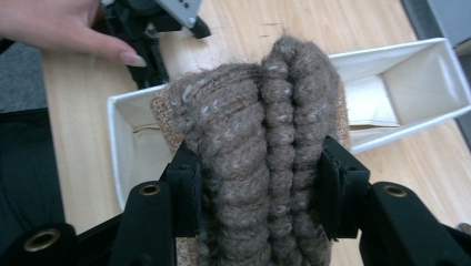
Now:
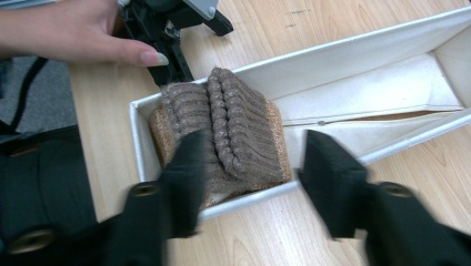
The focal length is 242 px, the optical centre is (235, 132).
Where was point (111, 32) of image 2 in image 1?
[91, 24]
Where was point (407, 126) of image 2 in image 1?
[354, 137]
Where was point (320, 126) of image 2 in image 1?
hidden
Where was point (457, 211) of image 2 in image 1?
hidden
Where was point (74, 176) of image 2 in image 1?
[40, 162]
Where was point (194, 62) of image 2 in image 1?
[171, 61]
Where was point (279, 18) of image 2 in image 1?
[254, 28]
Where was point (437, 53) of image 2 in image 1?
[384, 76]
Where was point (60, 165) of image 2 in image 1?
[24, 149]
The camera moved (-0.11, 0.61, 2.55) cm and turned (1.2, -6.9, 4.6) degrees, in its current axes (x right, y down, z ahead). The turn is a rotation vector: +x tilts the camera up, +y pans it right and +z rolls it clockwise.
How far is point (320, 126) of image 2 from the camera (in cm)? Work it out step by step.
In image 1: hidden, so can't triangulate
Depth by eye ~ 28.8 cm
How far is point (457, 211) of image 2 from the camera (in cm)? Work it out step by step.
In image 1: hidden, so can't triangulate
Depth by eye ~ 28.8 cm
